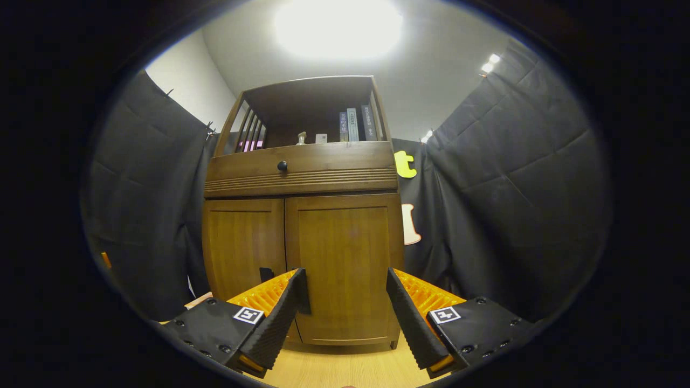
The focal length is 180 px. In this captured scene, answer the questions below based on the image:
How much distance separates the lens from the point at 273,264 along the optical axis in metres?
0.344

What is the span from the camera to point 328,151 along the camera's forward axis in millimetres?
418

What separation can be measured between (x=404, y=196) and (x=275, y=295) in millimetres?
1260

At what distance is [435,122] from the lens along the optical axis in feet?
4.487

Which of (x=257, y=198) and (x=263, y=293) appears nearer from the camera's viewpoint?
(x=263, y=293)

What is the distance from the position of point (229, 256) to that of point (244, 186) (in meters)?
0.206

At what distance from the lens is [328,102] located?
675 millimetres

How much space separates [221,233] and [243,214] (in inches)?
3.55

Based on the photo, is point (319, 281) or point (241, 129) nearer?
point (319, 281)

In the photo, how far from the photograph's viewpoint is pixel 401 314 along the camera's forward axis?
0.303 ft

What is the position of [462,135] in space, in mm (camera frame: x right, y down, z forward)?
(747, -454, 858)

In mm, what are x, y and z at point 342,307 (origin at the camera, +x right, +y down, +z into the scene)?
(-8, 289, 329)

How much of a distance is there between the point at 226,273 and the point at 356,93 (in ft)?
2.839

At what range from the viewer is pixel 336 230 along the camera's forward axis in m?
0.367

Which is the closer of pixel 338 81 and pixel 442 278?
pixel 338 81

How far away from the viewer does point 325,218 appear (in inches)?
14.67

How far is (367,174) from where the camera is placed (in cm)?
39.9

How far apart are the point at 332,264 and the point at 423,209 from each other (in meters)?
1.081

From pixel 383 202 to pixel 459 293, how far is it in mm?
1020

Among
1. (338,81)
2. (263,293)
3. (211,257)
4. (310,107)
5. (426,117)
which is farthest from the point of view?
(426,117)

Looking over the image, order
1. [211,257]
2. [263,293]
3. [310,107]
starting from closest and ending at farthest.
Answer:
[263,293] < [211,257] < [310,107]

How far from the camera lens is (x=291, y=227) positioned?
366mm

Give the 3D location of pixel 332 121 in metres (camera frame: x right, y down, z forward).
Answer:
(-0.066, -0.439, 0.796)
